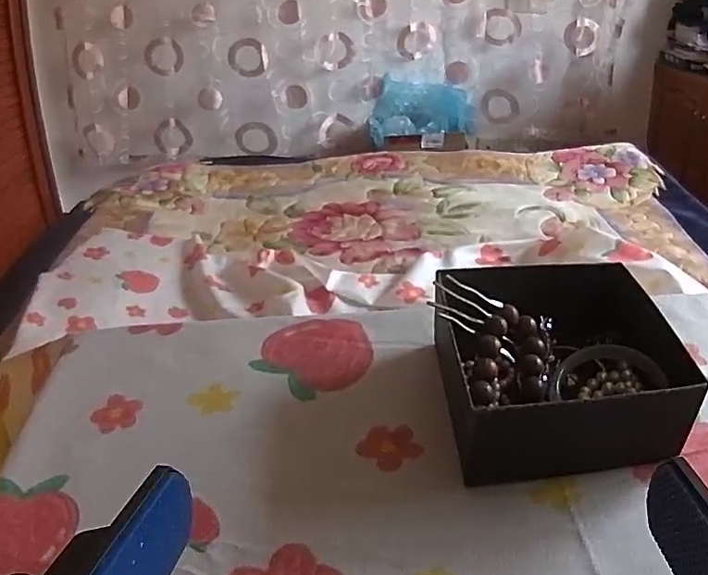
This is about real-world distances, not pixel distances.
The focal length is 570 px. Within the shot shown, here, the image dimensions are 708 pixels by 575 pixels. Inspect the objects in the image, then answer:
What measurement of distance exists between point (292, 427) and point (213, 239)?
0.886 meters

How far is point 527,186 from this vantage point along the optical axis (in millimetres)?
1323

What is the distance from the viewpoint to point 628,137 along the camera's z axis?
6.961 ft

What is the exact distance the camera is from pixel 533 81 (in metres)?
2.002

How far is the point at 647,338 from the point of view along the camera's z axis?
308mm

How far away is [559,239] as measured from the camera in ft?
3.175

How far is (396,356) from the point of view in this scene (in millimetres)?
373

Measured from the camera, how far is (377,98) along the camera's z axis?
2.072m

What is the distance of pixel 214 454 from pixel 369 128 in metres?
1.949

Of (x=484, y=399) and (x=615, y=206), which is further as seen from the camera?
(x=615, y=206)

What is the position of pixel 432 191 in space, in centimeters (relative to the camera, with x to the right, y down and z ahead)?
(18.1, -22.5, 130.7)

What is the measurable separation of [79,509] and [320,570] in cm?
14.1

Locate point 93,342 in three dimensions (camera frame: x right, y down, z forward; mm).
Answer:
(-202, 40, 407)

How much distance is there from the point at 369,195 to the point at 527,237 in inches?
15.37

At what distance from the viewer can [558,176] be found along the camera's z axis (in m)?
1.358

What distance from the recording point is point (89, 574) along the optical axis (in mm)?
73

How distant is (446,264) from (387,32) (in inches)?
51.48

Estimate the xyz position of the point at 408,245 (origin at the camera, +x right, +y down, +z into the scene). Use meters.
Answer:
(0.105, -0.080, 1.097)

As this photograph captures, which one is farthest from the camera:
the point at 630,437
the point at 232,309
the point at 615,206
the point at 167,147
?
the point at 167,147

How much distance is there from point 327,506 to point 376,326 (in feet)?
0.512

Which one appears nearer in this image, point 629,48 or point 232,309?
point 232,309

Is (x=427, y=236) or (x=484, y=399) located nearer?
(x=484, y=399)

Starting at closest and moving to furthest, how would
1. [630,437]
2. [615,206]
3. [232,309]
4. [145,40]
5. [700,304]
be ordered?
[630,437], [700,304], [232,309], [615,206], [145,40]
